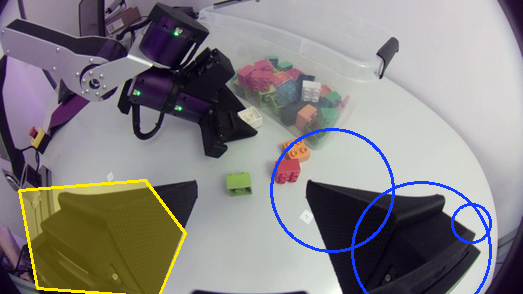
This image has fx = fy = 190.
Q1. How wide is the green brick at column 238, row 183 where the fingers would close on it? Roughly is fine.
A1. 3 cm.

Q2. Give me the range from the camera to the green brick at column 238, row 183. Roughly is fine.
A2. 23 cm.

